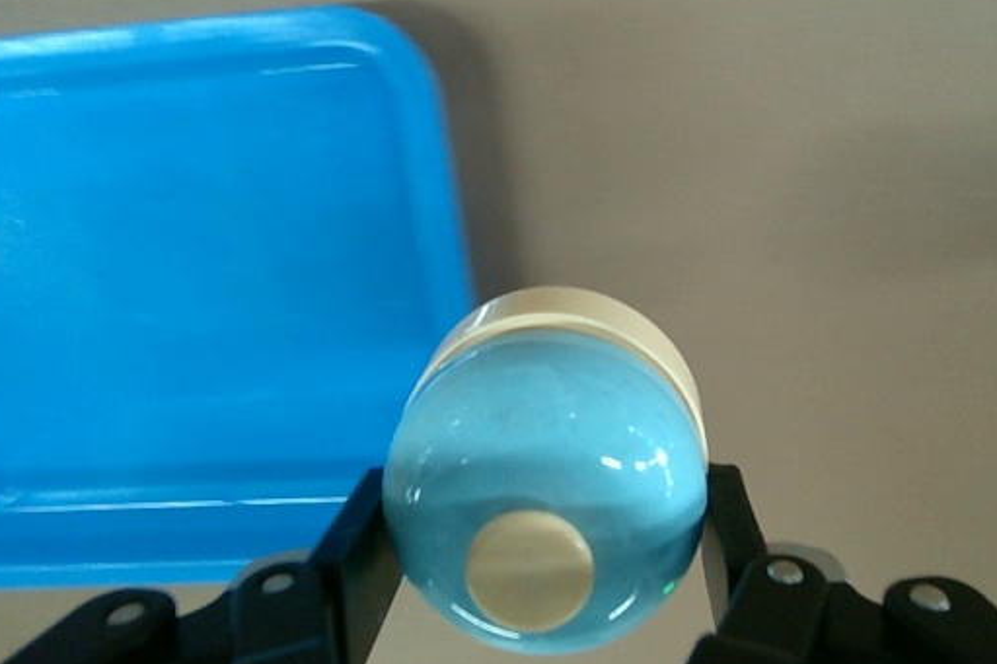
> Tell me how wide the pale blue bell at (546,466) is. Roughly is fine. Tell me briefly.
6 centimeters
